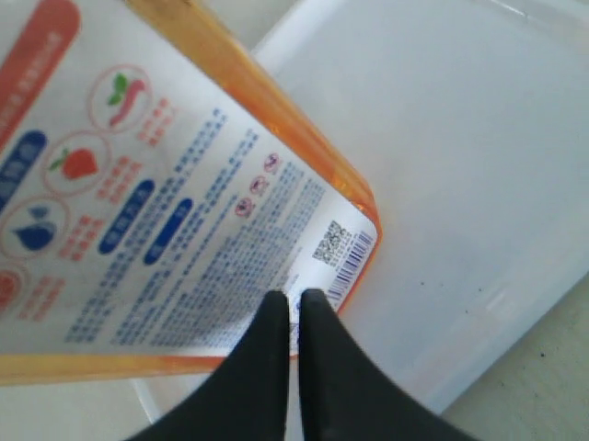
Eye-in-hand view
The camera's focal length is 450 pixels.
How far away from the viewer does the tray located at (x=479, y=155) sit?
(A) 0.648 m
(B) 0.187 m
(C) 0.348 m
(B)
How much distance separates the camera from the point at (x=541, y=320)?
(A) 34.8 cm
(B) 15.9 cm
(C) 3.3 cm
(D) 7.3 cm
(B)
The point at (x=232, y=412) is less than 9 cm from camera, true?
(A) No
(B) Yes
(B)
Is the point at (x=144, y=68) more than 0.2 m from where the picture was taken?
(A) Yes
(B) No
(B)
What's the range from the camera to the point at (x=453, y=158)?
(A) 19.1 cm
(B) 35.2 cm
(A)
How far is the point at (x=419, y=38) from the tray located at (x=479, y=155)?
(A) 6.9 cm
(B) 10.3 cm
(A)
